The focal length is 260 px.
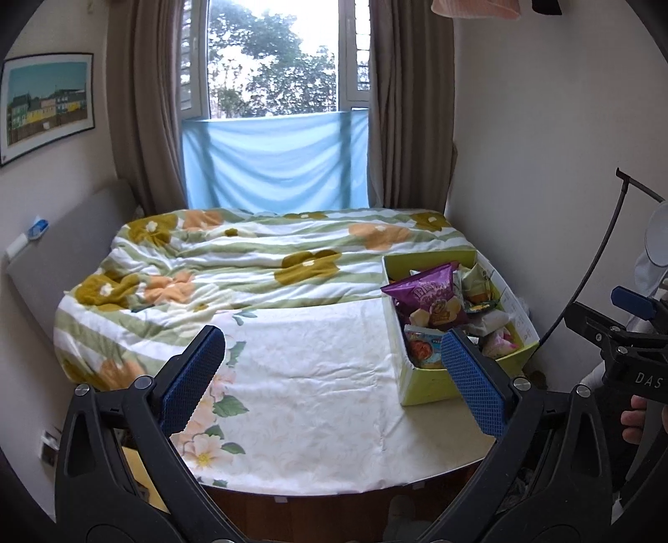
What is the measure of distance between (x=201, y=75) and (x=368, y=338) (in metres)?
1.724

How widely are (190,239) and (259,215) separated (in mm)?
469

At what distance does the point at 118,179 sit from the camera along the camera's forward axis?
116.1 cm

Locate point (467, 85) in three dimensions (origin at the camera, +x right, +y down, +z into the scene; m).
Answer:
(0.721, -0.916, 1.019)

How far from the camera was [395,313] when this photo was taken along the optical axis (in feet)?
1.385

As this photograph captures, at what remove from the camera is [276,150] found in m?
1.487

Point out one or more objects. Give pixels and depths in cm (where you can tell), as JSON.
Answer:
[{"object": "floral green-striped duvet", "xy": [234, 259], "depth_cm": 109.9}, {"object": "bare pale sheet", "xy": [309, 376], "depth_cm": 45.2}, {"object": "light blue cloth", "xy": [276, 161], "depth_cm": 152.0}, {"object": "window", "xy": [272, 59]}]

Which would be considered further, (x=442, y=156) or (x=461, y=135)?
(x=442, y=156)

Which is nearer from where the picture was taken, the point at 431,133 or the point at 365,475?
the point at 365,475

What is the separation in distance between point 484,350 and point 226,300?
840mm

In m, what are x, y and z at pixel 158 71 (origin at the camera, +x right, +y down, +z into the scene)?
(-1.020, -1.076, 0.941)

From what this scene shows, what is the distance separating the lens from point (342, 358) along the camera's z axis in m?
0.488

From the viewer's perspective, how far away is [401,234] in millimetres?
1215

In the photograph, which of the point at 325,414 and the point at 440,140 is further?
the point at 440,140

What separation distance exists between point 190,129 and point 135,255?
877mm

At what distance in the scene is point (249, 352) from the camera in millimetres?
496

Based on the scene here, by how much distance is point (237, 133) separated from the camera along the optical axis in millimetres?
1399

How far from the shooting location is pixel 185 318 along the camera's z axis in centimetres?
80.9
